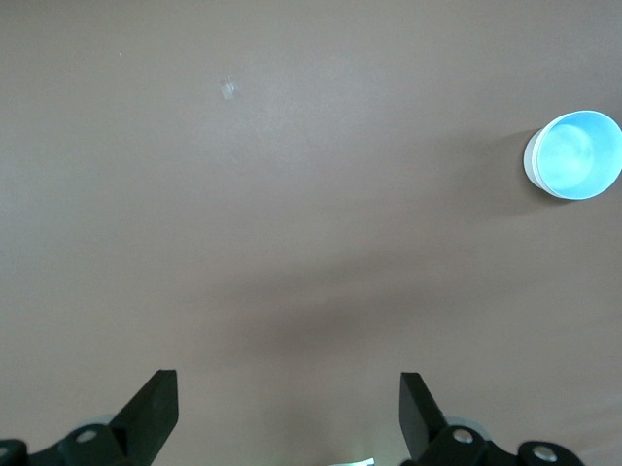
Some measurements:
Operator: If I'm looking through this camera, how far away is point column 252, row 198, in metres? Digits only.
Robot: 0.568
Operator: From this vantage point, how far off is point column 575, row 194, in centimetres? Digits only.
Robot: 54.6
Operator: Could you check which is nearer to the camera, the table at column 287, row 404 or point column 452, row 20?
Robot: point column 452, row 20
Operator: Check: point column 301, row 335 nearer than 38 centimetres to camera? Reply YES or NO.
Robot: NO
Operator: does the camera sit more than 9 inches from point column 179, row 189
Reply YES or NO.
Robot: YES
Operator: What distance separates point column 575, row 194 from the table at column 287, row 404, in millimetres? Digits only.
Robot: 553
